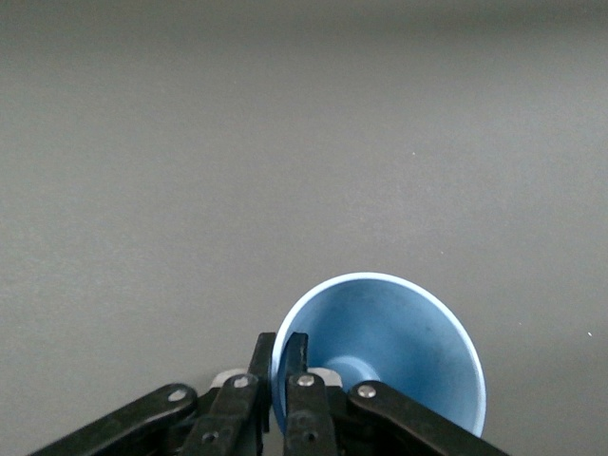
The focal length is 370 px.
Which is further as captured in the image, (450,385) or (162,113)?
(162,113)

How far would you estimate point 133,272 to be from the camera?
0.251 metres

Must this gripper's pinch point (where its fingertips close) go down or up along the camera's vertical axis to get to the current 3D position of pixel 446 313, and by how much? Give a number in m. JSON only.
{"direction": "up", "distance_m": 0.027}

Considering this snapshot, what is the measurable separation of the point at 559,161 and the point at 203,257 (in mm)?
337

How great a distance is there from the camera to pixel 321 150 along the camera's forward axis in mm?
303

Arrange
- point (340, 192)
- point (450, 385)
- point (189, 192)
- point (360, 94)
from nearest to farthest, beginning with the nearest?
point (450, 385) < point (189, 192) < point (340, 192) < point (360, 94)

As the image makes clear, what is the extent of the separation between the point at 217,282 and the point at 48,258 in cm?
11.1

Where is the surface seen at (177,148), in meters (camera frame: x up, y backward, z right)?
(0.064, -0.280, -0.099)

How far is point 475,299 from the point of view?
0.966 feet

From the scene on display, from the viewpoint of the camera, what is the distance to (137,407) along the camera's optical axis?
0.107 m

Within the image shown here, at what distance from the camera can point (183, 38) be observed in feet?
1.001

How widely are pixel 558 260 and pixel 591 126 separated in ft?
0.510

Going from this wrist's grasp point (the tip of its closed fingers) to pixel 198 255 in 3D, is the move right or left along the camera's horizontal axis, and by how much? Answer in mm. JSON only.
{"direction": "left", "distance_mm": 67}

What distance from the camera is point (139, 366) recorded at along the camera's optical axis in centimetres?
23.7

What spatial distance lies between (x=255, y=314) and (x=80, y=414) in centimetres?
12.1

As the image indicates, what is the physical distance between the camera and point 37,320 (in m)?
0.233

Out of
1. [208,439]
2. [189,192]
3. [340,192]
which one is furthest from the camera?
[340,192]

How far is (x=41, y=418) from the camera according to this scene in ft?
0.721

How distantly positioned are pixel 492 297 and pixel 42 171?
35.3 cm

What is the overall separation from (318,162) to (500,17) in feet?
0.891

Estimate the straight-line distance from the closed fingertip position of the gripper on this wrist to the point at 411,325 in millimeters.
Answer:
64

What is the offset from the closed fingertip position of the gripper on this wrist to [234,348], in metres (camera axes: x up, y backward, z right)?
(-0.017, -0.087, -0.039)

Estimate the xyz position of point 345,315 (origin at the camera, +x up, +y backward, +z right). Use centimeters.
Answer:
(-4.3, -19.0, 2.0)

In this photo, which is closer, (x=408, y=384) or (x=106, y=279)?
(x=408, y=384)

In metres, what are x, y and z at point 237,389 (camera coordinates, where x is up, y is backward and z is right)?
(-0.050, -0.116, -0.022)

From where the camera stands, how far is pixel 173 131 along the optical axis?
282 mm

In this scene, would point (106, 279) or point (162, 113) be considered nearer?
point (106, 279)
